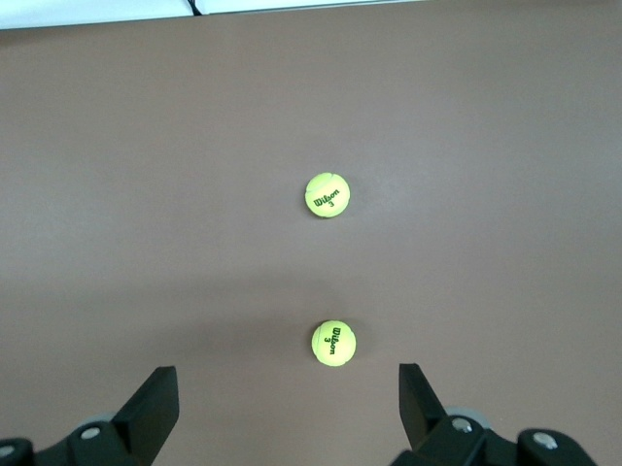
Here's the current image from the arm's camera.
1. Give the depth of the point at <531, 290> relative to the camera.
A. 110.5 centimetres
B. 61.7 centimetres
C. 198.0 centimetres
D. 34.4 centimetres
B
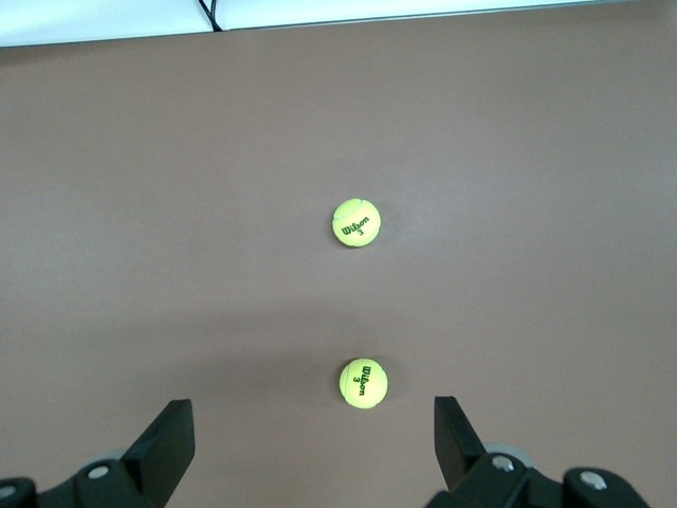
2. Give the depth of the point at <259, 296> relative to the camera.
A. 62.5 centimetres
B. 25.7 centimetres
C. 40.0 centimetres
A
